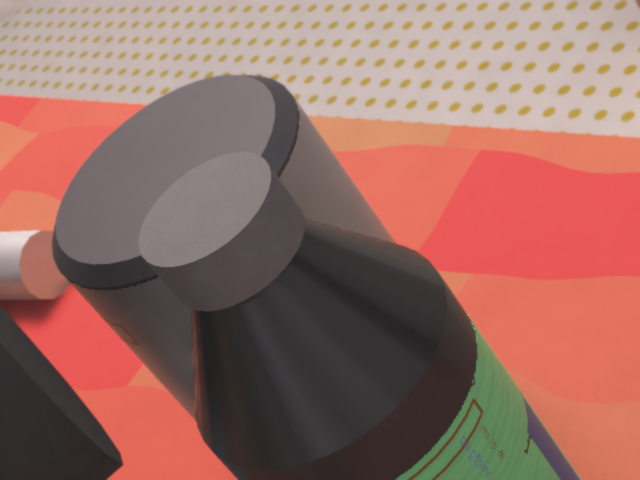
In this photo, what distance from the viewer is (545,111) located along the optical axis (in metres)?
1.75

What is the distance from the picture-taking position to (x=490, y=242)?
1.533ft

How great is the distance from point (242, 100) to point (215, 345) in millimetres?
104

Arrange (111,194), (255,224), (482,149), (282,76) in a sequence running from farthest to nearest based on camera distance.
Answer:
1. (282,76)
2. (482,149)
3. (111,194)
4. (255,224)

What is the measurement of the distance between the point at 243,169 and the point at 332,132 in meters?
0.27

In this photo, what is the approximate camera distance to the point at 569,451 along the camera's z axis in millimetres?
392

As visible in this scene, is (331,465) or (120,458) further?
(120,458)

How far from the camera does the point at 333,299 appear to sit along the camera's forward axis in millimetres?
287

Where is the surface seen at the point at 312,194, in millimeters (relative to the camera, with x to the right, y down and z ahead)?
(-2, -11, 364)

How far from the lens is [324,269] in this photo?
288 mm

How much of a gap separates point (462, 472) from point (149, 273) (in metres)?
0.09

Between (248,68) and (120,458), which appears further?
(248,68)

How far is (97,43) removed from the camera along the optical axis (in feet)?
8.28

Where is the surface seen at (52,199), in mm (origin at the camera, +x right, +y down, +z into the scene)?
(-114, -17, 633)

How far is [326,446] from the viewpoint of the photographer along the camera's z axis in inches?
11.30

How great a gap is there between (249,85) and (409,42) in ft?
5.43

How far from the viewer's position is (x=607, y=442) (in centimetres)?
38.8

